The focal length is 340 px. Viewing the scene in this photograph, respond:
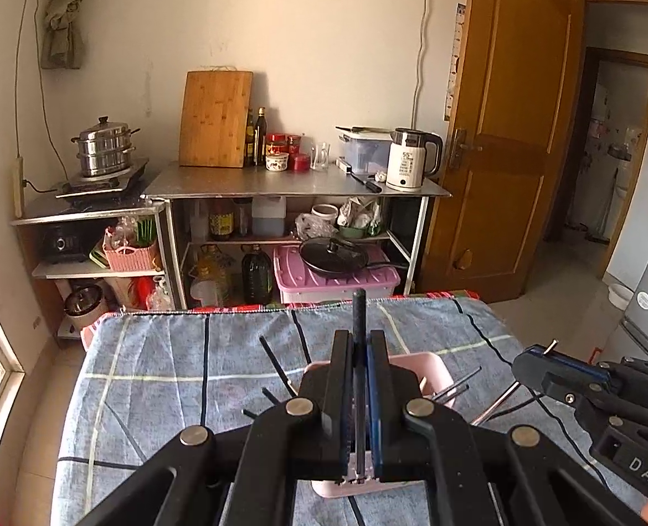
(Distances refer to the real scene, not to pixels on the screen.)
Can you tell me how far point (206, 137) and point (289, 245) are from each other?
0.646 meters

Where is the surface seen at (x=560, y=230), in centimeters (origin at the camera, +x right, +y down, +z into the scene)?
(237.0, -31.3, 282.9)

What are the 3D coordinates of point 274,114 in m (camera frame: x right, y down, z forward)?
(-0.245, -0.689, 1.479)

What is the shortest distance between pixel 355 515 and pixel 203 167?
56.77 inches

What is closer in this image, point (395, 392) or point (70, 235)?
point (395, 392)

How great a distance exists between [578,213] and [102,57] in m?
4.141

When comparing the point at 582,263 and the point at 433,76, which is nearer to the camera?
the point at 433,76

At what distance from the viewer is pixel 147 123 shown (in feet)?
4.470

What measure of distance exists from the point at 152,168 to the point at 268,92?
26.16 inches

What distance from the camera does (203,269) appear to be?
1501 mm

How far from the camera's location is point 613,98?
7.327ft

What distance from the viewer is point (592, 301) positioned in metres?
1.957

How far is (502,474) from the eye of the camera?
0.061m

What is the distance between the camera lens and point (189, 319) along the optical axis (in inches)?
22.92

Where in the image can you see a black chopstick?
[359,324]

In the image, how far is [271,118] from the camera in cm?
148.6

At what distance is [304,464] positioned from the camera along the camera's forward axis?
7.0 cm
